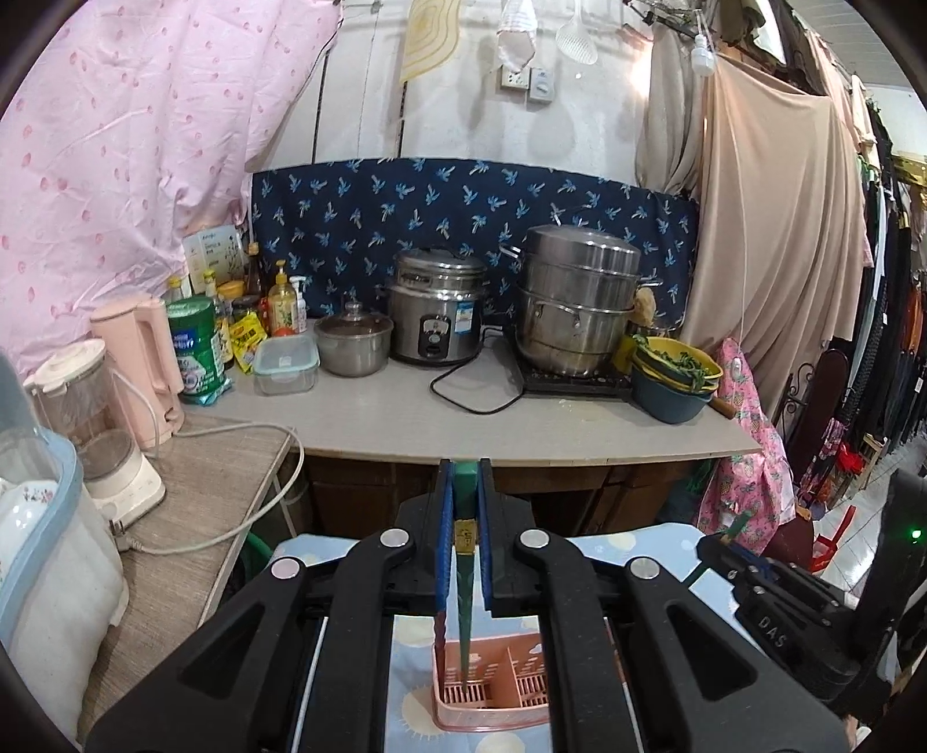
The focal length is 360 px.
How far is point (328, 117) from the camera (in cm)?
86.7
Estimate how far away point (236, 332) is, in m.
0.76
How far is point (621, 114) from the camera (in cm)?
91.0
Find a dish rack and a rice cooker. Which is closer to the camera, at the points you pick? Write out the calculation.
Dish rack: at (503, 668), depth ≈ 23.3 cm
Rice cooker: at (439, 286), depth ≈ 78.4 cm
Compare the depths: 23.3 < 78.4
Closer: dish rack
